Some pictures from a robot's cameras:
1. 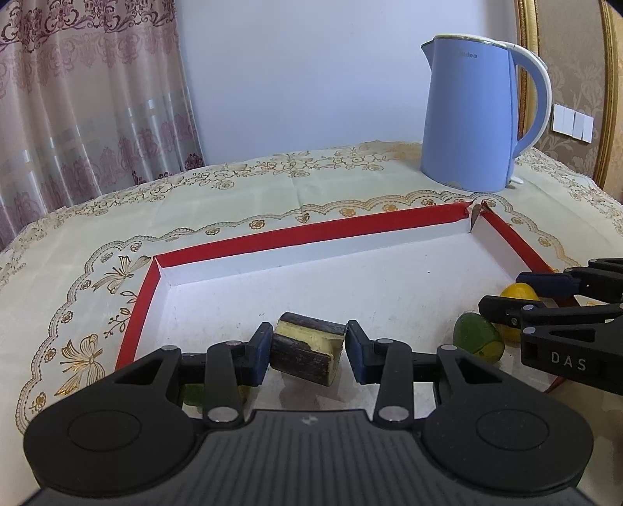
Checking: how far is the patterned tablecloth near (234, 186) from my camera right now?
428 millimetres

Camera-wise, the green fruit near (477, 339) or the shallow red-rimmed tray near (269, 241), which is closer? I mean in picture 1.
the green fruit

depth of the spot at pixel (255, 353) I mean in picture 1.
106 millimetres

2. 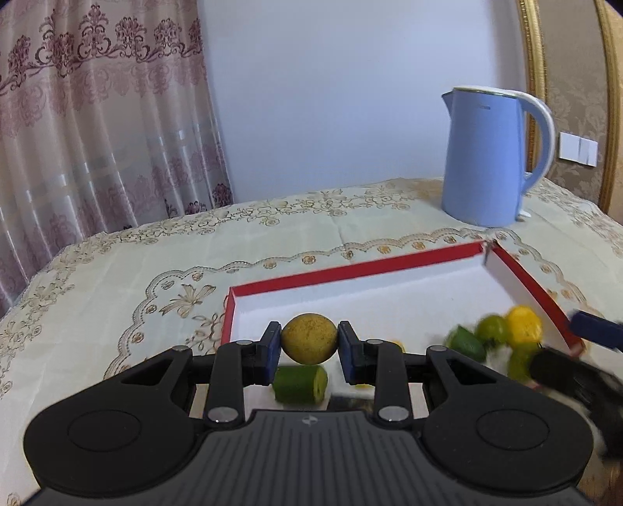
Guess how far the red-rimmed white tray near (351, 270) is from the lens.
311 millimetres

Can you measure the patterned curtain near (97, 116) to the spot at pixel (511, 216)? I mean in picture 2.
1110 millimetres

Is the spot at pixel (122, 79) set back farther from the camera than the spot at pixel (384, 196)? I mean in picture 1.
yes

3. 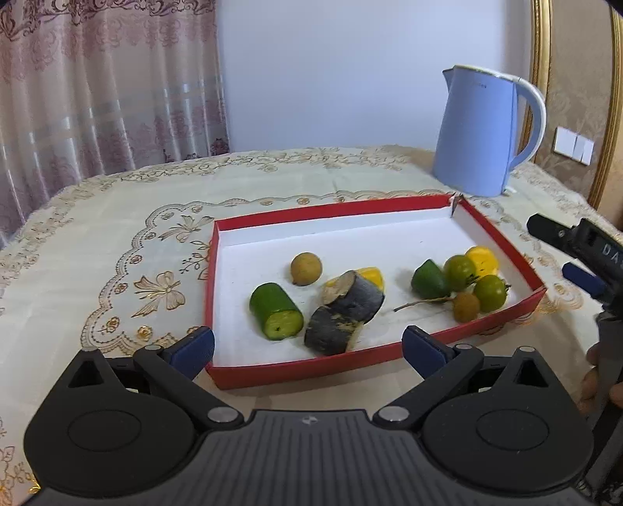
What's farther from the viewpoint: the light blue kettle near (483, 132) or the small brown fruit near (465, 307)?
the light blue kettle

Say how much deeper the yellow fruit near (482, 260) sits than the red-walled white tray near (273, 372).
87 millimetres

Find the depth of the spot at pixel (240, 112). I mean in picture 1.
1060 millimetres

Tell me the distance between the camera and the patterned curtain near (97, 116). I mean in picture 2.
654 millimetres

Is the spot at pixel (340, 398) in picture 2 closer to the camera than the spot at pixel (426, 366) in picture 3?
no

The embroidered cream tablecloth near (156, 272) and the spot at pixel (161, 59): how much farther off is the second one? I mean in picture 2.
422 millimetres

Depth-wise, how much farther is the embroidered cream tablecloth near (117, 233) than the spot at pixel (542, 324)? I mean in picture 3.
140 millimetres

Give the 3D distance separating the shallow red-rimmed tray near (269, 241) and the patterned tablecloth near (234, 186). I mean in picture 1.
220 millimetres

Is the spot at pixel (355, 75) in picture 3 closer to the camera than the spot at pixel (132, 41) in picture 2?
no

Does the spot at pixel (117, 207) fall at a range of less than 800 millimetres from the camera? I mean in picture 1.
yes

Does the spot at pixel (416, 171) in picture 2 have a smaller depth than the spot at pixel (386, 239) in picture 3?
no

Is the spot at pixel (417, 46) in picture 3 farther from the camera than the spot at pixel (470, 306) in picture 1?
yes

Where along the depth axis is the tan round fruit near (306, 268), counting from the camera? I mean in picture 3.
263 millimetres

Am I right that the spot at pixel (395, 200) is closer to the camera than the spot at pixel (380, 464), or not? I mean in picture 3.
no

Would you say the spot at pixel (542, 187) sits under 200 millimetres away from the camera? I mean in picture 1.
no

